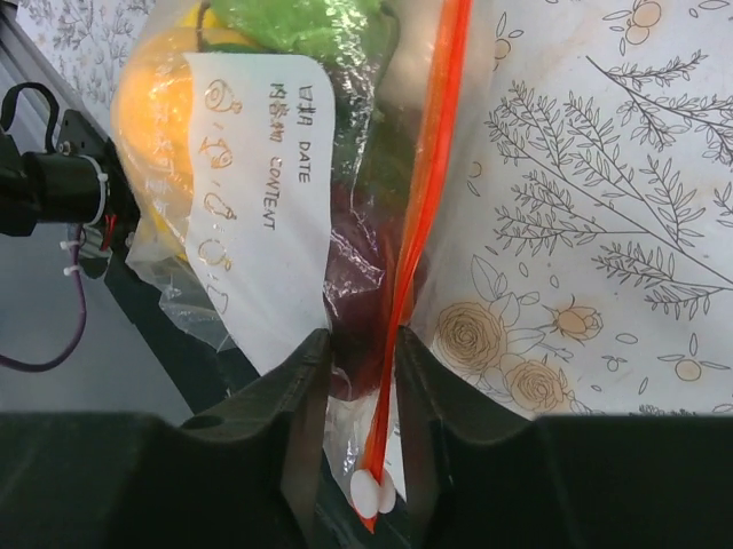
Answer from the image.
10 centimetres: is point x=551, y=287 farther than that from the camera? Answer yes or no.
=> yes
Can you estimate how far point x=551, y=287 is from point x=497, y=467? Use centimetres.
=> 18.9 centimetres or so.
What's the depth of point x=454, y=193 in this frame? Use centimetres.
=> Roughly 23.9 centimetres from the viewpoint.
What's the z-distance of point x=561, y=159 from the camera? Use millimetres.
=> 208 millimetres, roughly.
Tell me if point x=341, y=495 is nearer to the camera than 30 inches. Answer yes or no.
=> yes
